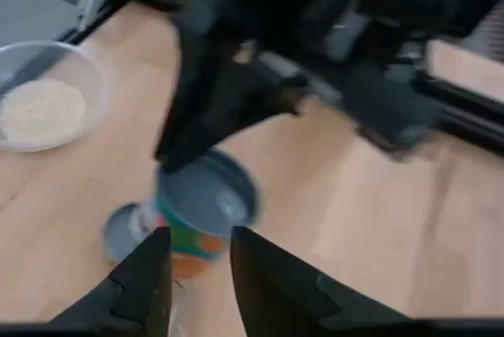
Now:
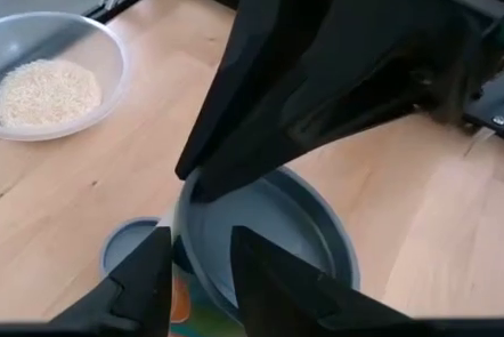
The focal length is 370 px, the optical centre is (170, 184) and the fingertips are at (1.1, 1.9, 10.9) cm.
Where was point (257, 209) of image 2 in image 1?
[207, 182]
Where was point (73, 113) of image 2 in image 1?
[65, 124]
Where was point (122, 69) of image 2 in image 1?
[100, 83]
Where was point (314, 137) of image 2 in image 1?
[229, 128]
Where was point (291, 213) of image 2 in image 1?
[230, 180]
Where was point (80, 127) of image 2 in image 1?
[72, 136]
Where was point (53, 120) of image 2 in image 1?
[49, 132]
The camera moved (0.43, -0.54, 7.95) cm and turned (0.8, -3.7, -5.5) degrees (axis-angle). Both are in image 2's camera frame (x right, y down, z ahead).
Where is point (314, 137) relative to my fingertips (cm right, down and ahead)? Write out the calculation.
Same point in image 1: (229, 128)
Lens distortion: small
With the camera's turn undone = (229, 128) rotated by (-0.8, 3.7, 5.5) degrees = (259, 140)
Parallax in x = 259 - 314 = -55 px
Pixels from centre = 259 - 170 = 89 px
Depth = (focal length * move right - pixels from centre * move ahead) / parallax = (370 * 0.43 - 89 * 7.95) / (-55) = (159.1 - 707.55) / (-55) = -548.45 / (-55) = 10.0 cm
Right of the camera = (x - centre x) * depth / focal length = (314 - 170) * 10.0 / 370 = 3.9 cm
Down from the camera = (y - centre y) * depth / focal length = (137 - 184) * 10.0 / 370 = -1.3 cm
Offset = (right, down, depth) - fingertips = (3.9, -1.3, 10.0) - (1.1, 1.9, 10.9) = (2.8, -3.2, -0.9) cm
Between the fingers? no
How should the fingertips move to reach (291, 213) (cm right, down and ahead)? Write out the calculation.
Same point in image 1: (230, 180)
Lens distortion: small
With the camera's turn undone = (230, 180) rotated by (-0.8, 3.7, 5.5) degrees = (255, 192)
Parallax in x = 255 - 291 = -36 px
Pixels from centre = 255 - 170 = 85 px
Depth = (focal length * move right - pixels from centre * move ahead) / parallax = (370 * 0.43 - 85 * 7.95) / (-36) = (159.1 - 675.75) / (-36) = -516.65 / (-36) = 14.4 cm
Right of the camera = (x - centre x) * depth / focal length = (291 - 170) * 14.4 / 370 = 4.7 cm
Down from the camera = (y - centre y) * depth / focal length = (213 - 184) * 14.4 / 370 = 1.1 cm
Offset = (right, down, depth) - fingertips = (4.7, 1.1, 14.4) - (1.1, 1.9, 10.9) = (3.6, -0.8, 3.5) cm
Between the fingers? no
